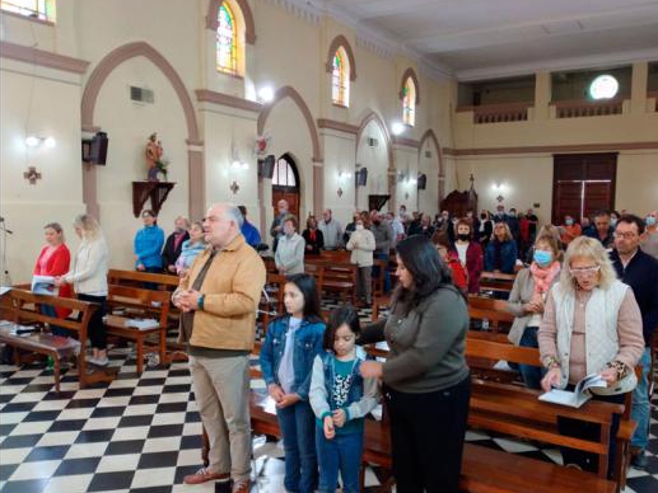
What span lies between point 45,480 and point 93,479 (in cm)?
30

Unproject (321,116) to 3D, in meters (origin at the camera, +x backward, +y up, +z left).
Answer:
(-14.02, 3.08, 0.17)

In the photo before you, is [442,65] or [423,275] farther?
[442,65]

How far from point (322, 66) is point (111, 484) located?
11.7 metres

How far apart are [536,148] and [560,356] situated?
18.4 m

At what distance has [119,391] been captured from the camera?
18.5 feet

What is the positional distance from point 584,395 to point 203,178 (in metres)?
8.99

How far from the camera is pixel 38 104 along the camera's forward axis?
824 cm

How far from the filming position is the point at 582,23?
49.7 ft

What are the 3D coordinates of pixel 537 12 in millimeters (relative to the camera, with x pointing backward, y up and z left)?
(-14371, 5767, -5126)

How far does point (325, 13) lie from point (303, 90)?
6.42ft

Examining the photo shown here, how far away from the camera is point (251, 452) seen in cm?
357

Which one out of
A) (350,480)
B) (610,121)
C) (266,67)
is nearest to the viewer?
(350,480)

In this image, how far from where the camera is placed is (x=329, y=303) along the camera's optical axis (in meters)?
10.0

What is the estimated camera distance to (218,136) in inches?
438

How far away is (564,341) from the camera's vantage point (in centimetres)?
301

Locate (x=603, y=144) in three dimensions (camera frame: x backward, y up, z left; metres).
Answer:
(-18.88, 3.33, -8.93)

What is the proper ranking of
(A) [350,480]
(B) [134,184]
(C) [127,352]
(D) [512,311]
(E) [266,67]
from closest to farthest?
(A) [350,480]
(D) [512,311]
(C) [127,352]
(B) [134,184]
(E) [266,67]

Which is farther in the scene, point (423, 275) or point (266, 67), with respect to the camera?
point (266, 67)

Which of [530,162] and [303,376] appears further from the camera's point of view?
[530,162]

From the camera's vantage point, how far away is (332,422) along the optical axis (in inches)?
114

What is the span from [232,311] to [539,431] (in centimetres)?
174

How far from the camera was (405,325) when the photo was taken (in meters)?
2.55
